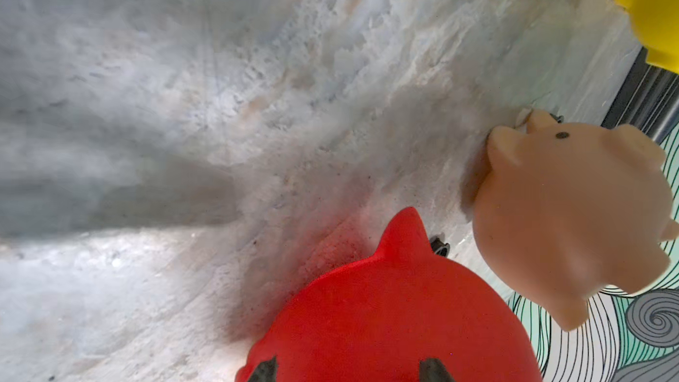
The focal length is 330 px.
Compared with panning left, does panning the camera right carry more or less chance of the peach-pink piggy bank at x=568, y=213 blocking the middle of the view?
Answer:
more
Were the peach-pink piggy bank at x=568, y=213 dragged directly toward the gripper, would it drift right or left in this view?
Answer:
left
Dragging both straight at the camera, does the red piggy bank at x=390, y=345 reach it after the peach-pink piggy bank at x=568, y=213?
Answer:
no
